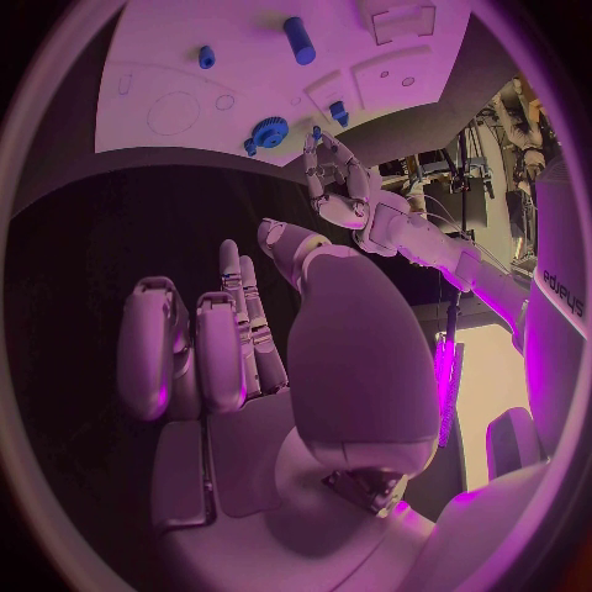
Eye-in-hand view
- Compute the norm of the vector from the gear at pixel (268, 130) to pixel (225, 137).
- The actual distance between the gear at pixel (268, 130) and pixel (225, 137) is close to 68 mm.
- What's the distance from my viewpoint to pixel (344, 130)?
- Pixel (344, 130) lies at roughly 270 mm from the camera.
